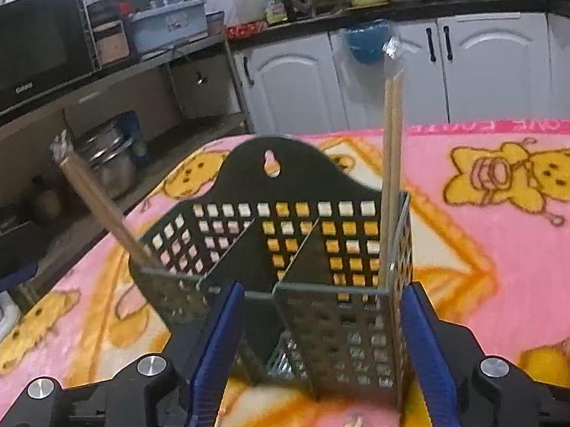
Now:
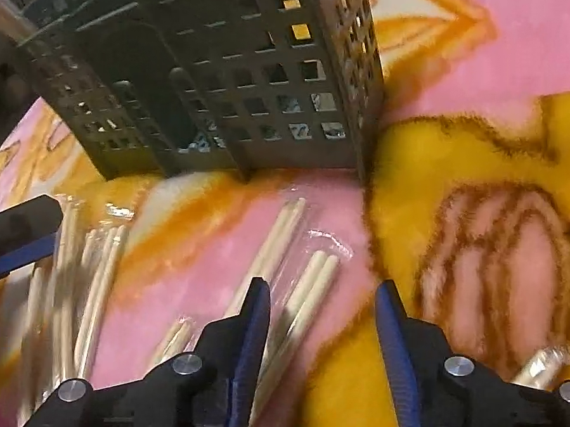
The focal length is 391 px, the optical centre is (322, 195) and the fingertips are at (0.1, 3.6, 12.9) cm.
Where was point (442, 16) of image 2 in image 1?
[460, 268]
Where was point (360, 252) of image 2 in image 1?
out of view
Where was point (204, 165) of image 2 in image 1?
[285, 384]
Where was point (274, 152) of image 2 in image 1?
[342, 387]
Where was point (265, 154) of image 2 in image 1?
[334, 387]
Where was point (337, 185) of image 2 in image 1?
[382, 411]
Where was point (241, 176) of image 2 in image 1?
[314, 396]
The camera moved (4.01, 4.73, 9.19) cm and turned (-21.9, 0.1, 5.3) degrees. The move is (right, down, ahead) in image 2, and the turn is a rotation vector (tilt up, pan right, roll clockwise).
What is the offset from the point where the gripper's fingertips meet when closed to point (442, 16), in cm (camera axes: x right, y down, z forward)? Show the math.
Match in image 1: (460, 268)
Lens distortion: too large to triangulate
Estimated depth ≈ 23.4 cm
Right of the camera ≈ 8.1 cm
Down from the camera ≈ -12.1 cm
From the fingertips = (right, down, depth) - fingertips = (8.1, -12.1, 23.4) - (0.1, 3.6, 12.9) = (8.0, -15.7, 10.5) cm
Would closing now pinch that exact spot? no
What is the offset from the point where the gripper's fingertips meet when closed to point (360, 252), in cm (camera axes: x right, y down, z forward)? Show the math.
Match in image 1: out of view, so can't triangulate
Estimated depth ≈ 14.3 cm
Right of the camera = (x - centre x) · depth / focal length = (360 - 322) · 14.3 / 391 = 1.4 cm
Down from the camera = (y - centre y) · depth / focal length = (252 - 195) · 14.3 / 391 = 2.1 cm
From the fingertips = (right, down, depth) - fingertips = (1.4, 2.1, 14.3) - (0.1, 3.6, 12.9) = (1.3, -1.5, 1.4) cm
Would closing now pinch that exact spot? no
